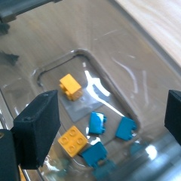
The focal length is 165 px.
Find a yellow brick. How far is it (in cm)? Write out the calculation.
Position in the image: (70, 87)
Opposite edges: (63, 76), (78, 98)
Size in the image = √((78 - 63)² + (98 - 76)²) = 27 px
Physical size ≈ 4.3 cm
Depth = focal length × physical size / size in the image = 165 × 4.3 / 27 = 26.3 cm
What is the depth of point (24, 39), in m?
0.269
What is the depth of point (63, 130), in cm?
25.8
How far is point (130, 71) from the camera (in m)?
0.303
